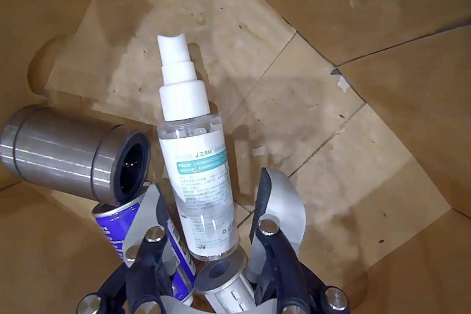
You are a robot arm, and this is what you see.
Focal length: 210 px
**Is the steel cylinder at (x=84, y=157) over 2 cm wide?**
Yes.

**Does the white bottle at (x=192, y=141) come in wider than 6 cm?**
No.

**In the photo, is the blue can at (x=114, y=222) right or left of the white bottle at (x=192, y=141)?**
Left.

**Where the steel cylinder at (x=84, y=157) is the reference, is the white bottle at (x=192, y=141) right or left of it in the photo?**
Right.

